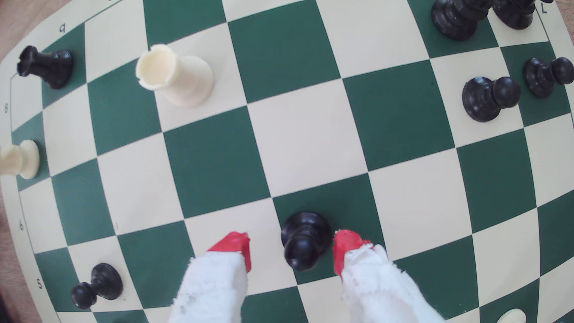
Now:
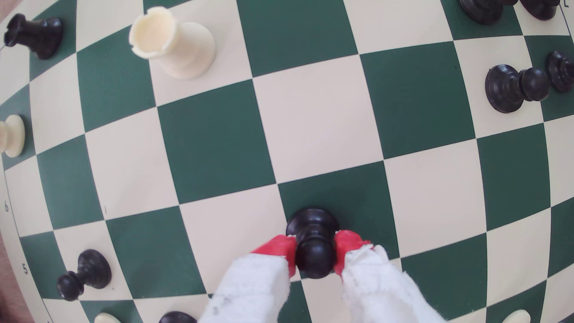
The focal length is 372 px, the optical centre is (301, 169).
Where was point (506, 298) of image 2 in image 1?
[498, 297]
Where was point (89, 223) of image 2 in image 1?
[101, 239]
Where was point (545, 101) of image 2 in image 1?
[523, 107]
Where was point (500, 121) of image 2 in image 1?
[478, 130]
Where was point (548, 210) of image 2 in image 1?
[534, 210]
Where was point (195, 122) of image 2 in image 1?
[197, 145]
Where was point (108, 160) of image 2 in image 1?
[119, 181]
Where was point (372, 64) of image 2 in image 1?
[354, 86]
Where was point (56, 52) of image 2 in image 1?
[67, 82]
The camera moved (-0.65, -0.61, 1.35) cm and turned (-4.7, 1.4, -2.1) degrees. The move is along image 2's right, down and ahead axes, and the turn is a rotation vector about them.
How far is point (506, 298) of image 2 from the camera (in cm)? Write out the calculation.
Same point in image 1: (498, 297)
Lens distortion: too large to triangulate
Depth by eye: about 13.2 cm
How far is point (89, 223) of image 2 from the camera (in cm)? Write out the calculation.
Same point in image 1: (101, 239)
Lens distortion: too large to triangulate
Depth by eye: about 13.2 cm
